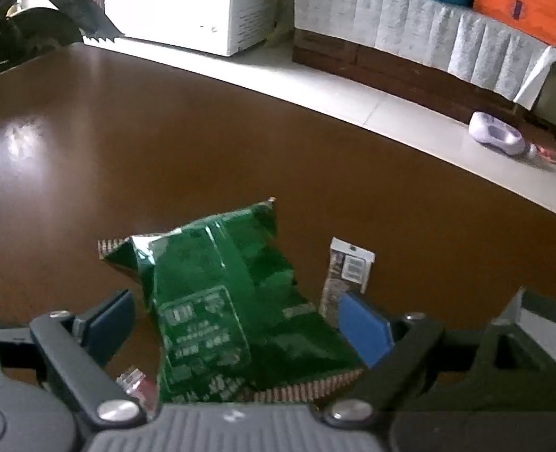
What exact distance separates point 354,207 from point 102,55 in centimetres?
47.1

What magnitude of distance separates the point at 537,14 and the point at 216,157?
1.516 metres

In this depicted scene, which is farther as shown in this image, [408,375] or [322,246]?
[322,246]

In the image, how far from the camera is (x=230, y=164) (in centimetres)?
35.1

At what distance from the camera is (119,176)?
32.2 cm

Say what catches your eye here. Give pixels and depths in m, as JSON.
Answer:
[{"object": "small upright carton", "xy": [347, 274], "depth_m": 0.261}, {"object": "green snack bag", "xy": [230, 314], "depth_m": 0.167}, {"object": "brown table", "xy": [130, 143], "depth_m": 0.362}]

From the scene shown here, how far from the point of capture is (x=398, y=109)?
155.0 centimetres

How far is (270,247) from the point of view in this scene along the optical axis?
0.202 m

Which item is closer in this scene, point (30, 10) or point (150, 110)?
point (150, 110)

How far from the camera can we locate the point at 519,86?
52.16 inches

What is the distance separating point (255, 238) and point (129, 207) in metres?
0.143

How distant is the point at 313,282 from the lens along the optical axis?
26.4 cm

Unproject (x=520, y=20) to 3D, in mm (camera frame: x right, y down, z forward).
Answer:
(989, -772, 1181)

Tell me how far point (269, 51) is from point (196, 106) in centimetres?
165.6

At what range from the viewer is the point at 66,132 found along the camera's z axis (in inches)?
14.35

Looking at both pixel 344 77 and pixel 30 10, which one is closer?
pixel 30 10

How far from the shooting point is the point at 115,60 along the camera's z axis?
0.519m

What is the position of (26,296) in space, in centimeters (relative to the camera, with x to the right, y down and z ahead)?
(-16.4, 5.0, 22.0)
